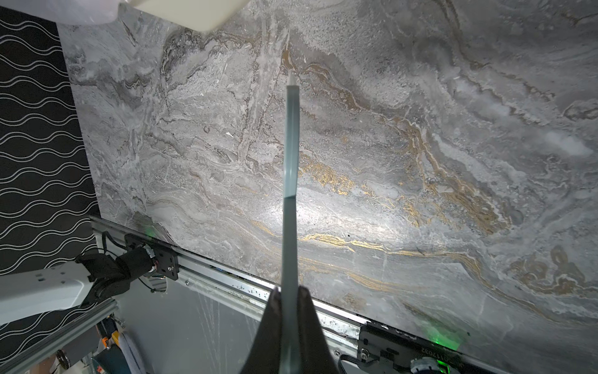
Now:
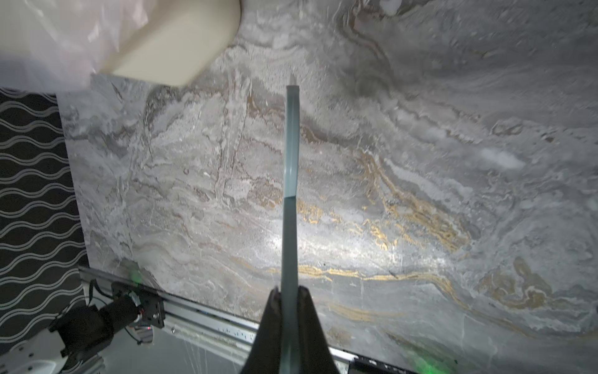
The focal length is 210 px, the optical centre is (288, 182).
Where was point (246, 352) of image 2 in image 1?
[259, 307]
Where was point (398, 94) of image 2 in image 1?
[462, 62]
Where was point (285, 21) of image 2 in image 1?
out of view
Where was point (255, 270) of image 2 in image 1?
[274, 235]
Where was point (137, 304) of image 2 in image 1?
[152, 256]
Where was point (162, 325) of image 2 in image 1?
[176, 277]
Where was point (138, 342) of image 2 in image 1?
[152, 290]
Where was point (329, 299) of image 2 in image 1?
[349, 269]
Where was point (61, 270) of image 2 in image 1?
[73, 218]
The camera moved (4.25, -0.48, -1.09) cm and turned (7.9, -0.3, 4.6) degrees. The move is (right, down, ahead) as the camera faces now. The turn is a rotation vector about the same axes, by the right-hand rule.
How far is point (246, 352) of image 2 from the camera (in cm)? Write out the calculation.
Match in image 1: (259, 307)
Lens distortion: small, but non-square pixels can throw off triangulation
Depth by eye: about 37.6 cm
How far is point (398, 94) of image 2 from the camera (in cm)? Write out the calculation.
Match in image 1: (462, 62)
Lens distortion: small, but non-square pixels can throw off triangulation
Depth by eye: about 22.6 cm
